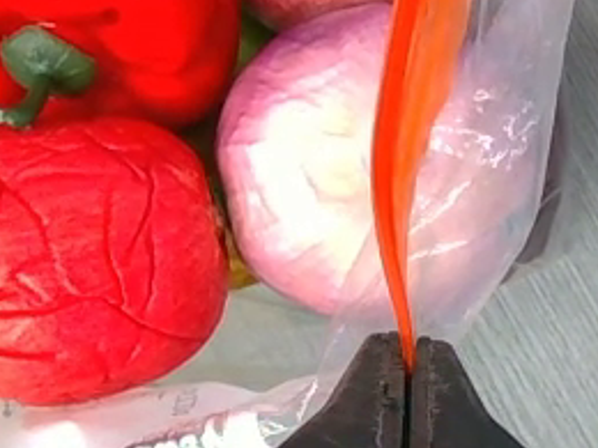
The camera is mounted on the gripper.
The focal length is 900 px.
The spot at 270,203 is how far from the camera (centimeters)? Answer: I'd estimate 20.6 centimeters.
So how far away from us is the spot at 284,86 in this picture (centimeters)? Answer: It's 20.6 centimeters away.
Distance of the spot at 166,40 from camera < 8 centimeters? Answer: no
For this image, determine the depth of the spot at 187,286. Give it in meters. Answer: I'd estimate 0.202 meters.
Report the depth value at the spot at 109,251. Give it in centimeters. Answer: Roughly 19.6 centimeters from the viewpoint.
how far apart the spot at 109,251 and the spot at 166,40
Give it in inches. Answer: About 1.9 inches, straight-line.
